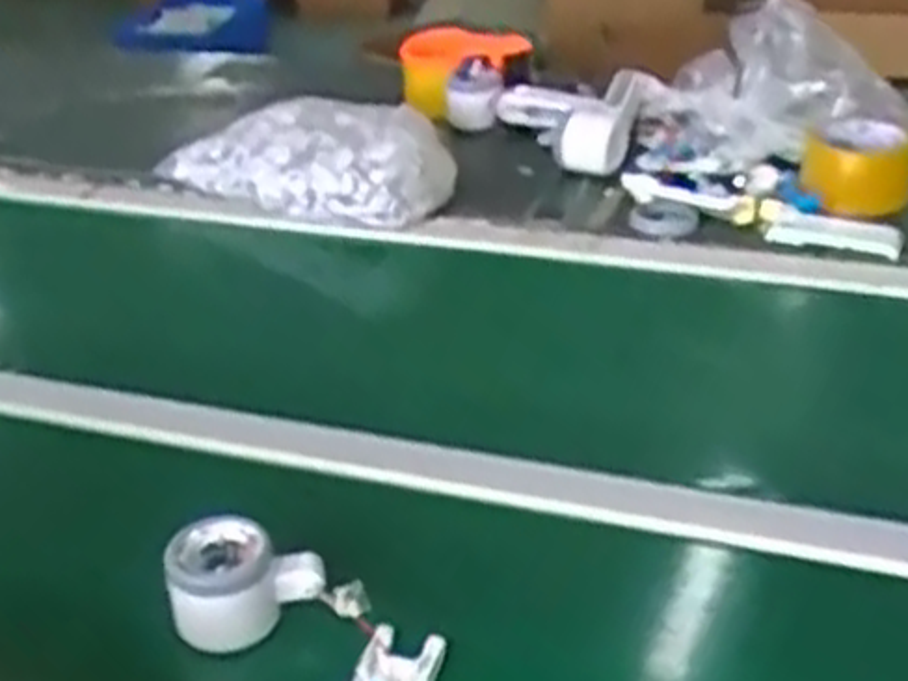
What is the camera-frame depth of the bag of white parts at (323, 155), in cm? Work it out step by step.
Edge pixels: (154, 168), (453, 194)
True size across the line of sight ≈ 28.7 cm
Apparent size = sqrt((453 - 154)^2 + (194 - 168)^2) = 300 px
Focal length ≈ 1290 px
Distance from the camera = focal length * true size / apparent size = 1290 * 28.7 / 300 = 123.4 cm
